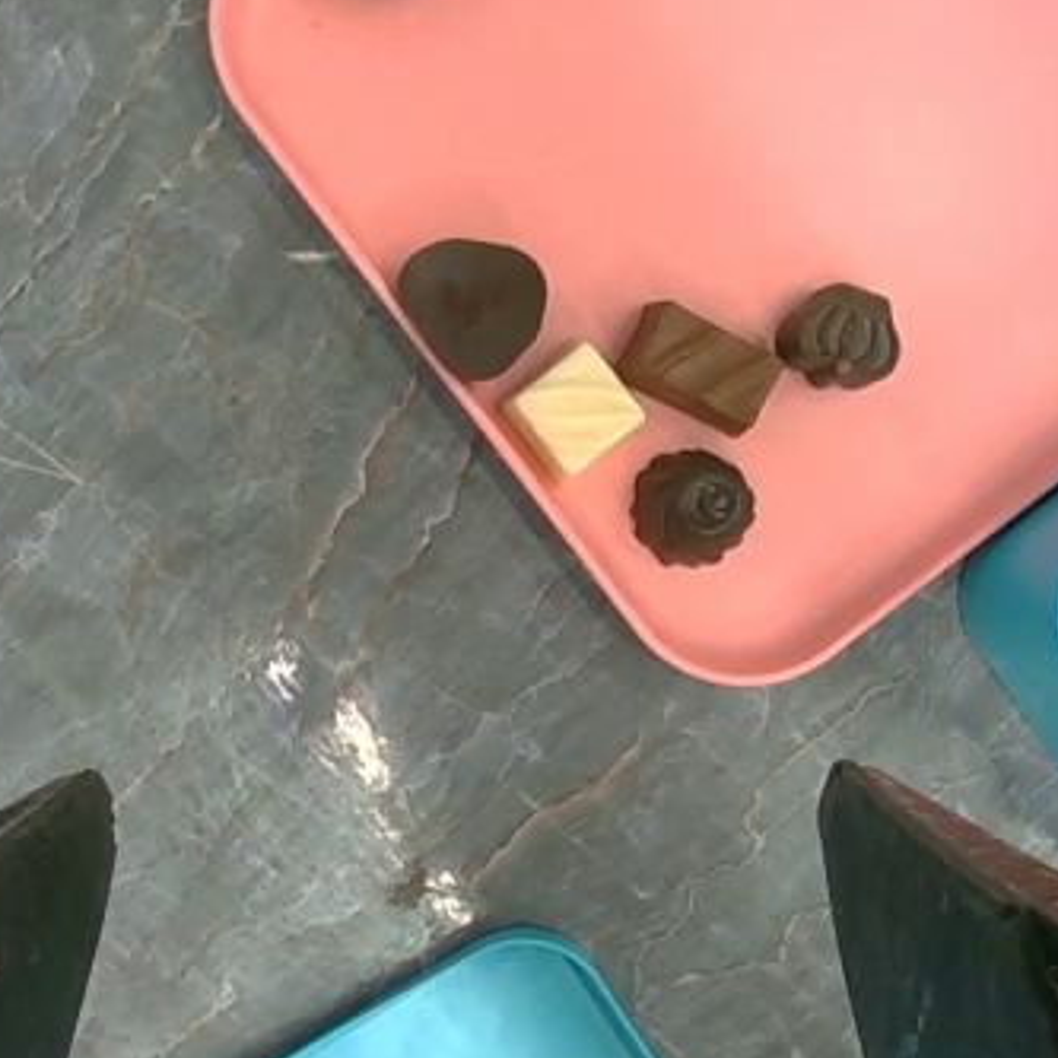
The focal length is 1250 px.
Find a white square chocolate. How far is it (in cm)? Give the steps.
Location: (576, 411)
Endpoints: (531, 447), (618, 378)
Apparent size = sqrt((618 - 531)^2 + (447 - 378)^2) = 111 px
Actual size ≈ 2.6 cm
Distance from the camera = focal length * actual size / apparent size = 1250 * 2.6 / 111 = 29.3 cm
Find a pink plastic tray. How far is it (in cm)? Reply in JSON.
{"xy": [725, 93], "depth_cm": 29.9}
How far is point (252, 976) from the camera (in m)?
0.321
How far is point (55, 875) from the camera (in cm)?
12.9
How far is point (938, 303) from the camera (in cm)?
30.6
